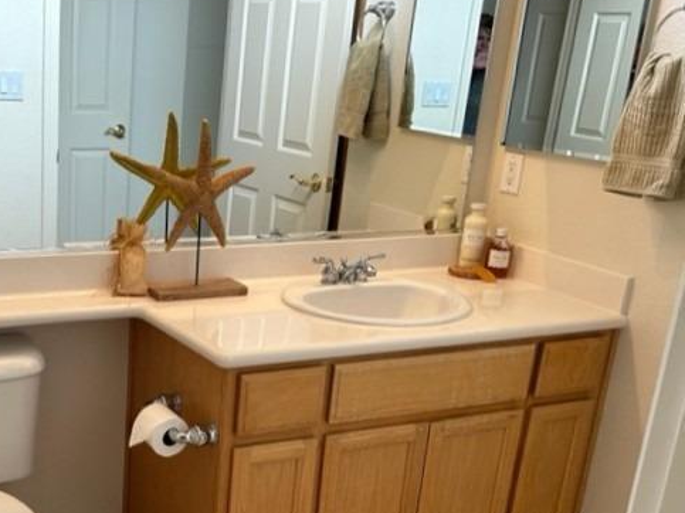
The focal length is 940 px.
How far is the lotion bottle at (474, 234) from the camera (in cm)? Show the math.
Endpoints: (479, 202), (469, 266)
Physical span: about 19.1 cm
Span in the image = sqrt((479 - 469)^2 + (266 - 202)^2) = 65 px
Depth = focal length * physical span / span in the image = 940 * 19.1 / 65 = 276.2 cm
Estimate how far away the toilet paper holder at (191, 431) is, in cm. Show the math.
Endpoints: (162, 435), (218, 435)
Physical span: about 12.3 cm
Span in the image = 218 - 162 = 56 px
Depth = focal length * physical span / span in the image = 940 * 12.3 / 56 = 206.5 cm
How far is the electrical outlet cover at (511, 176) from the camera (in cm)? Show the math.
Endpoints: (515, 153), (508, 194)
Physical span: about 12.2 cm
Span in the image = sqrt((515 - 508)^2 + (194 - 153)^2) = 42 px
Depth = focal length * physical span / span in the image = 940 * 12.2 / 42 = 273.0 cm
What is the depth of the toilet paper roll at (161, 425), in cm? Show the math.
Endpoints: (131, 428), (187, 428)
Physical span: about 12.6 cm
Span in the image = 187 - 131 = 56 px
Depth = focal length * physical span / span in the image = 940 * 12.6 / 56 = 211.5 cm
